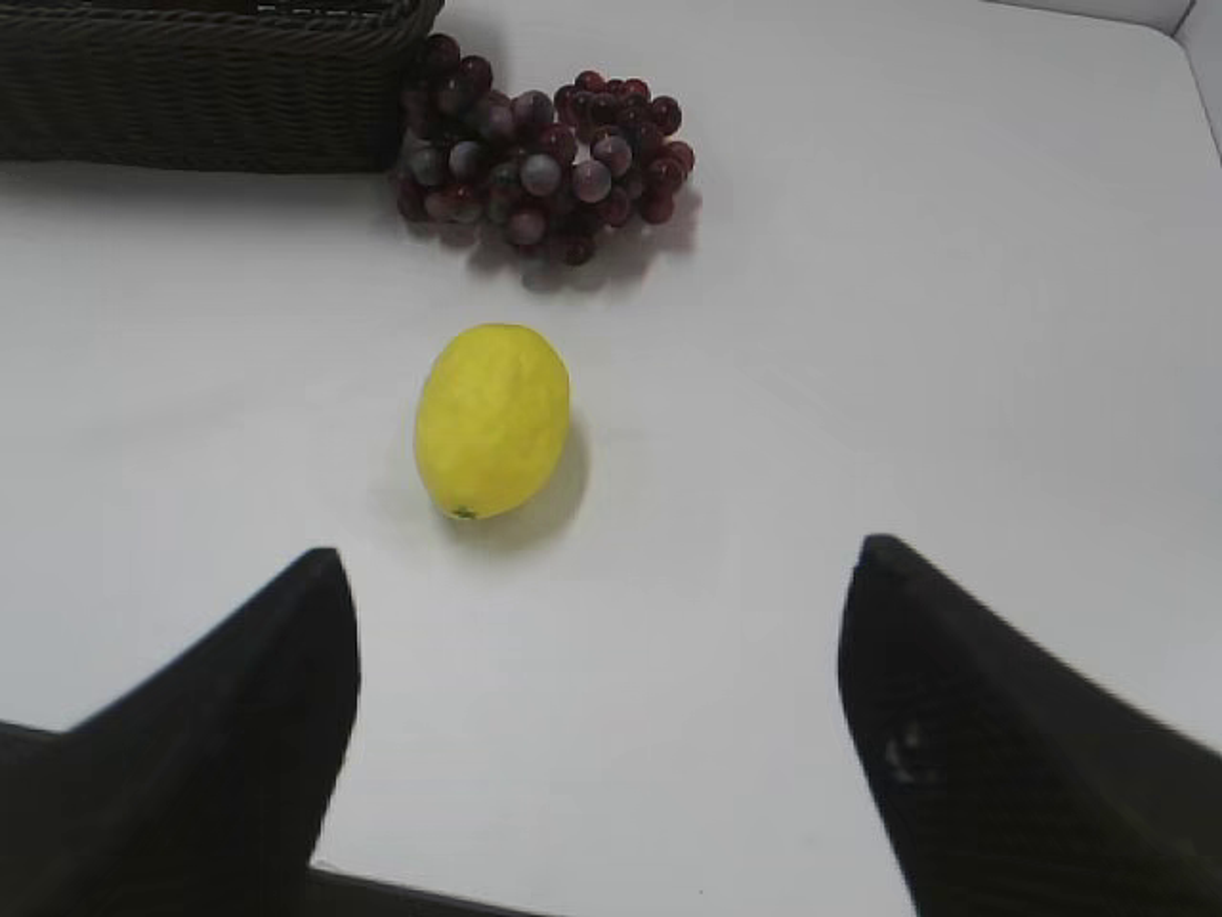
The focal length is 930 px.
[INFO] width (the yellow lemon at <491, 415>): 58 millimeters
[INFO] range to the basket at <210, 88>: 420 millimeters
